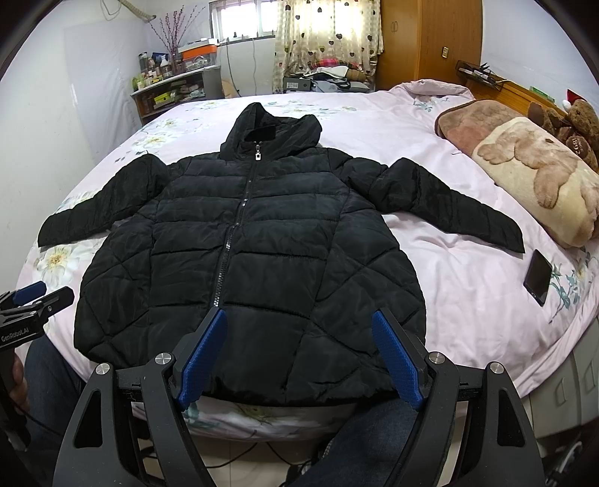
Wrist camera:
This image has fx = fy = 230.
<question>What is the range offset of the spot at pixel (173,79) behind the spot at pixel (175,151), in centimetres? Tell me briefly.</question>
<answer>65.0 cm, approximately.</answer>
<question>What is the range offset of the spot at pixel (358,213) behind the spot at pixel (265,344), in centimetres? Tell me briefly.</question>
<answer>12.7 cm, approximately.</answer>
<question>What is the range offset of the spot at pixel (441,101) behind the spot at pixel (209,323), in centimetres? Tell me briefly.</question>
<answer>73.5 cm, approximately.</answer>
